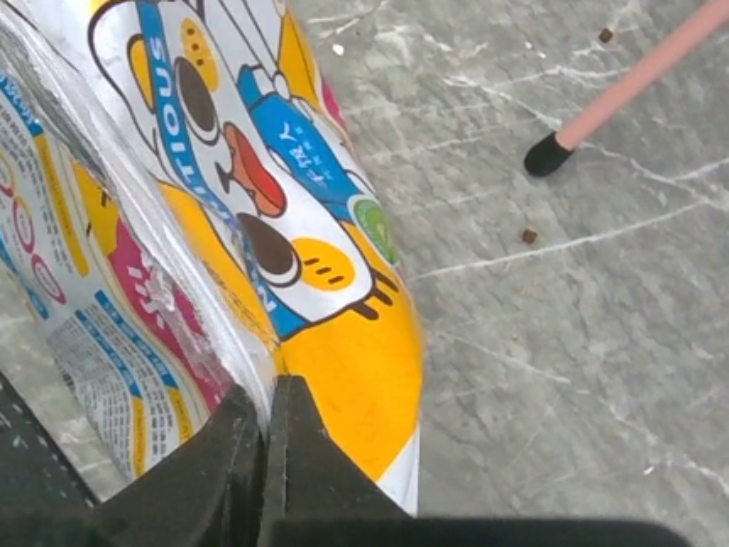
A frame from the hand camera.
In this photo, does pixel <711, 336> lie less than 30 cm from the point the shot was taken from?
No.
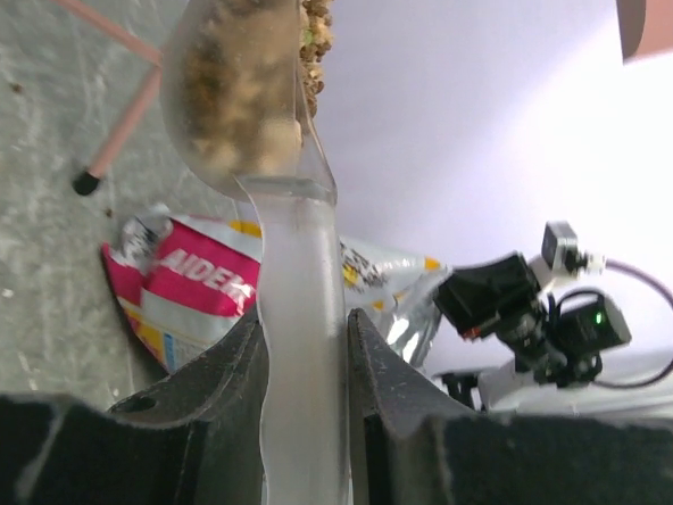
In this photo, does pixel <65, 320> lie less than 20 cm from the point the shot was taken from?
No.
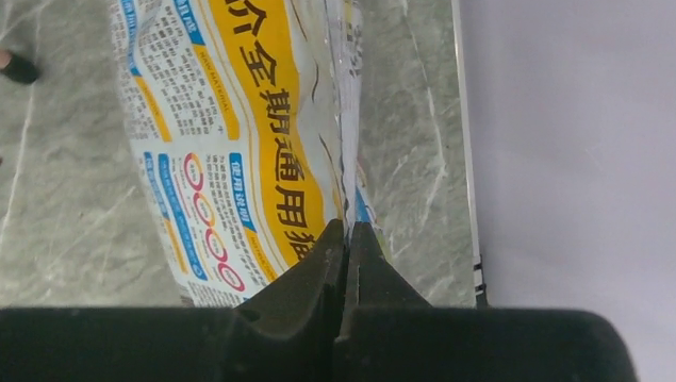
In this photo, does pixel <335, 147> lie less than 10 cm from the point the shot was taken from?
No.
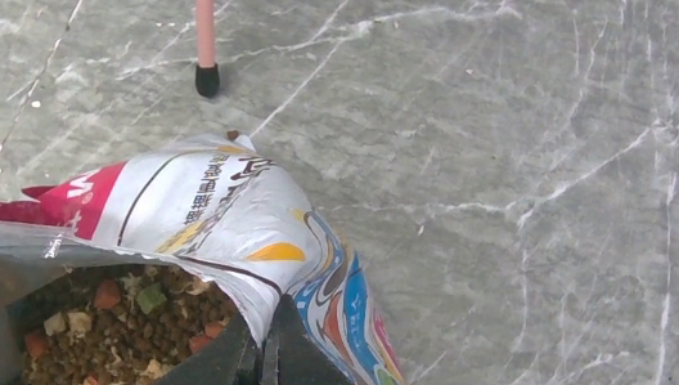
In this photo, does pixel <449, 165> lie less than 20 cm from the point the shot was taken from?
No.
